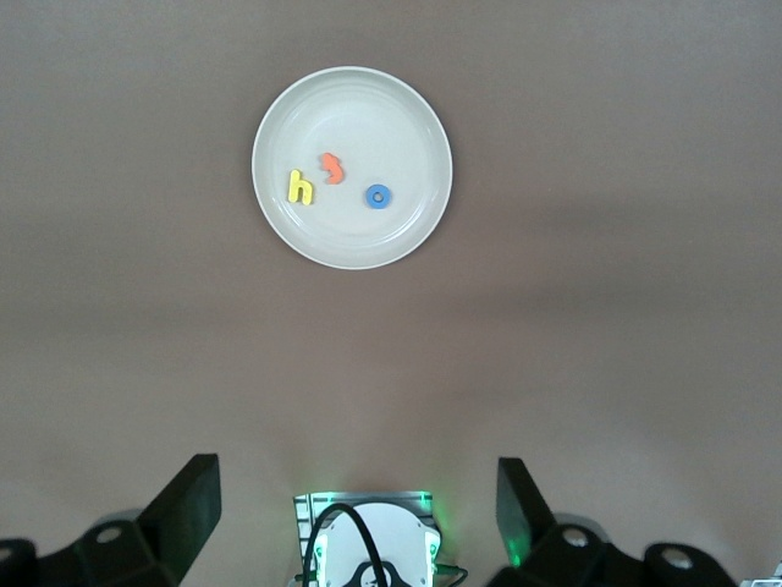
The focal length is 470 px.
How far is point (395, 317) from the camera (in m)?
0.559
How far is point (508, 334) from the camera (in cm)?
57.1
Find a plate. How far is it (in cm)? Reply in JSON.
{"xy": [354, 168], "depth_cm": 48.6}
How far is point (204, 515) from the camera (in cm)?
13.8
